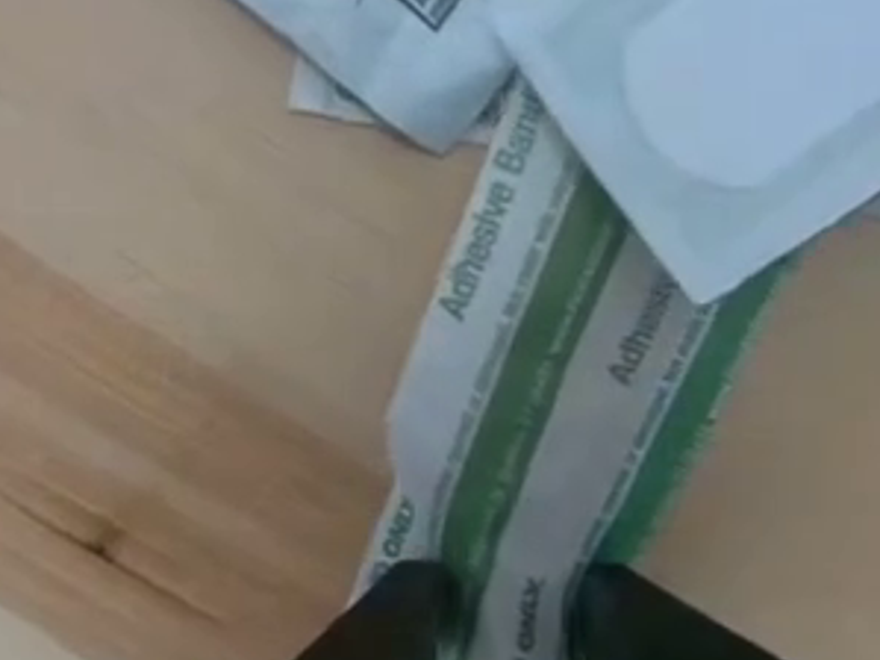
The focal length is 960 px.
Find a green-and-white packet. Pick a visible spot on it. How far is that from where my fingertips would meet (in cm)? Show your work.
Where the fingertips would meet: pixel (514, 598), depth ~ 10.9 cm
Green-and-white packet: pixel (569, 375), depth ~ 8.6 cm
Forward = object depth - fingertip depth = 8.6 - 10.9 = -2.3 cm
Right of the fingertips ~ 0.3 cm
Down from the fingertips ~ -2.4 cm
Distance = sqrt(forward**2 + right**2 + down**2) = sqrt((-2.3)**2 + 0.3**2 + (-2.4)**2) = 3.3 cm
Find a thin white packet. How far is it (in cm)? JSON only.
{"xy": [763, 45], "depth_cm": 7.5}
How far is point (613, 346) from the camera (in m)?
0.085
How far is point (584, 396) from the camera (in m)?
0.086
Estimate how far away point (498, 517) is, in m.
0.090
